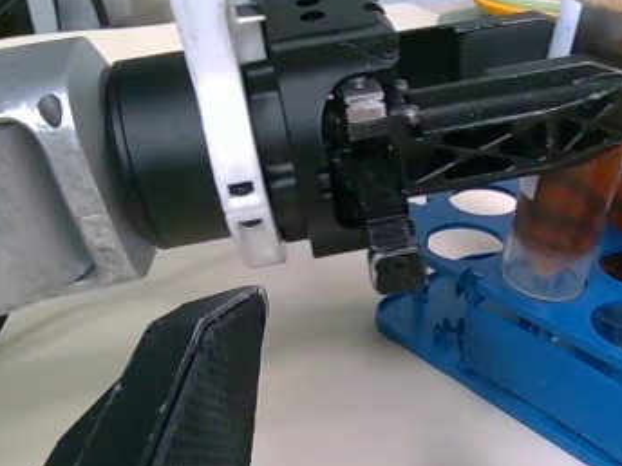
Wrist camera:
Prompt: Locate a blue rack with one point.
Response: (581, 342)

